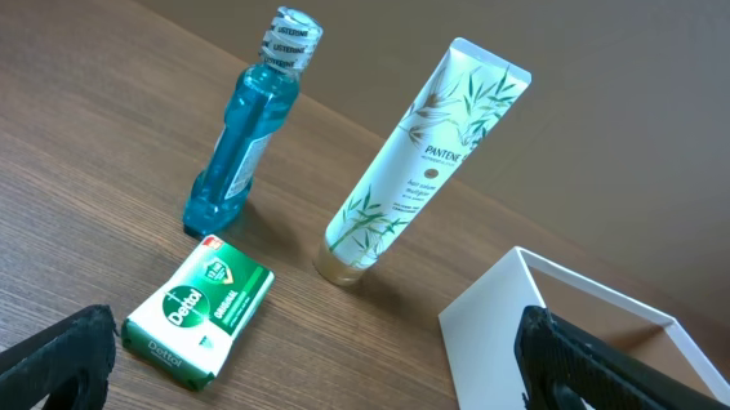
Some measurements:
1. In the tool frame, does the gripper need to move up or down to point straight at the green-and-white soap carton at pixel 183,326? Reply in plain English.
For pointing at the green-and-white soap carton at pixel 183,326, the required vertical shift in the gripper frame is down.
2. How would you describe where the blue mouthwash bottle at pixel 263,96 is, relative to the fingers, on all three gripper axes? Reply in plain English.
It needs 1.3 inches to the left, 0.2 inches up and 7.2 inches forward.
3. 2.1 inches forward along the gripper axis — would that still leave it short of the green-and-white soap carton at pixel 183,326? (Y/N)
Y.
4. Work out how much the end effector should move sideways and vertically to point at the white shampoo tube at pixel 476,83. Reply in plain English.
I'd say 4.0 inches to the right and 0.4 inches up.
